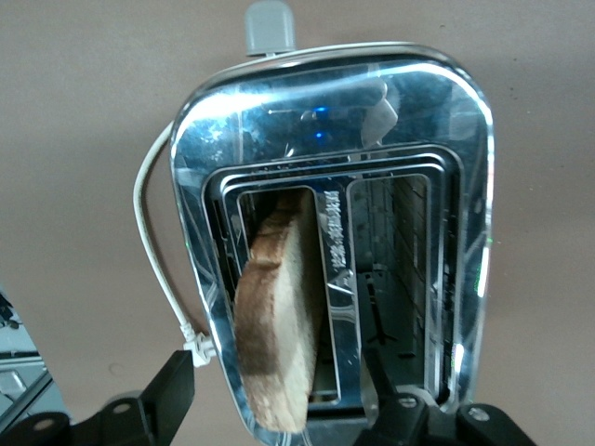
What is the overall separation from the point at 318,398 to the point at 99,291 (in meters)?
0.311

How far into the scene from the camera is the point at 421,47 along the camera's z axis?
14.6cm

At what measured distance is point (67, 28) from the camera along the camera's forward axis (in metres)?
0.307

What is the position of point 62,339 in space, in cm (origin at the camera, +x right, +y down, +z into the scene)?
(-29.5, 14.0, 44.2)

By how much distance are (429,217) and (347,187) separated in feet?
0.138

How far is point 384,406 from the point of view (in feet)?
0.357

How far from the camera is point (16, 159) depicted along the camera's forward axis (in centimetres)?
35.3

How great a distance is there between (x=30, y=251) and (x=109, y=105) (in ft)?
0.643

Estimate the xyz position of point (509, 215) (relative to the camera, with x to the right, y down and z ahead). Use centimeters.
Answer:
(20.8, -1.2, 35.5)

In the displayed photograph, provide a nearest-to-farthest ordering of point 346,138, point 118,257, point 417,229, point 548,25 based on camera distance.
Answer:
point 346,138 < point 417,229 < point 548,25 < point 118,257

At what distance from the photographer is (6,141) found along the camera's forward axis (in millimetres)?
347

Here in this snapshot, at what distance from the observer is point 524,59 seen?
0.301 metres

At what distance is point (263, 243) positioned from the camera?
180mm

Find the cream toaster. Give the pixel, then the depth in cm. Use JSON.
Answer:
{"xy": [419, 121], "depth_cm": 14.9}

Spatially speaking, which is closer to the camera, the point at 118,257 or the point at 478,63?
the point at 478,63

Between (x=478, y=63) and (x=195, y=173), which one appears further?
(x=478, y=63)

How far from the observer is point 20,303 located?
1.386ft

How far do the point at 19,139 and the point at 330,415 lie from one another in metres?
0.374
